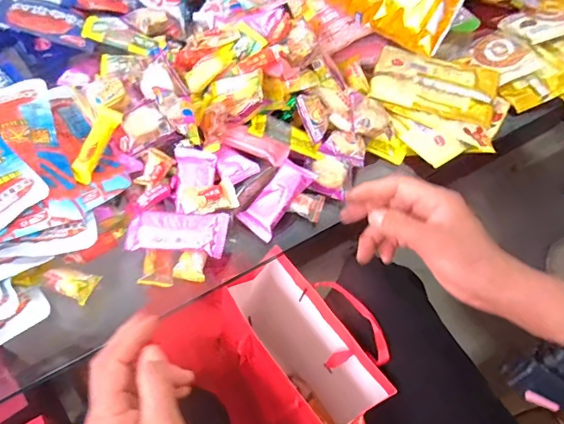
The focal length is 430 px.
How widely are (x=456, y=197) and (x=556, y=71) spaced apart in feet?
1.15

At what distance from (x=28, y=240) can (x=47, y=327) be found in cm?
47.4

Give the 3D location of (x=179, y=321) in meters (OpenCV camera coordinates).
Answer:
(-0.160, 0.170, 0.642)

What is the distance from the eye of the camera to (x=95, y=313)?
860 millimetres

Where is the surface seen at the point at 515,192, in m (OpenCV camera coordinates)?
(0.493, -0.038, 0.959)

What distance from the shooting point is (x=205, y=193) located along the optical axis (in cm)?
43.9

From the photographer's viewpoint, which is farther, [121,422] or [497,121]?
[497,121]

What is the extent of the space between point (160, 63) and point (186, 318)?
371 mm

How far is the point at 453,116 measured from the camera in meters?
0.54

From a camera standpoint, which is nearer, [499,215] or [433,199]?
[433,199]

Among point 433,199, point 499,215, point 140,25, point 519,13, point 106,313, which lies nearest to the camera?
point 433,199

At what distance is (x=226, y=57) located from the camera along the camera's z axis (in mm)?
478

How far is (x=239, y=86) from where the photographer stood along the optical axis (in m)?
0.46

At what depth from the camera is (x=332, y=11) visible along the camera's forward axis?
1.873 ft

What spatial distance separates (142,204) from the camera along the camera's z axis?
1.419 feet

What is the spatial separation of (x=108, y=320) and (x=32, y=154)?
0.55m

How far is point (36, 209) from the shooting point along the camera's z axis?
40.0 centimetres

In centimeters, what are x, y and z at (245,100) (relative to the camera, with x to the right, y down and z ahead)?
(-4.0, -11.7, 46.7)

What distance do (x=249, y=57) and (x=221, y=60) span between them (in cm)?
3.1

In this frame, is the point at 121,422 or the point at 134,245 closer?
the point at 121,422

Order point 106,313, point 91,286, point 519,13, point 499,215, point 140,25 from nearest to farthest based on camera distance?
1. point 91,286
2. point 140,25
3. point 519,13
4. point 106,313
5. point 499,215

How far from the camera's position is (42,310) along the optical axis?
0.40 meters
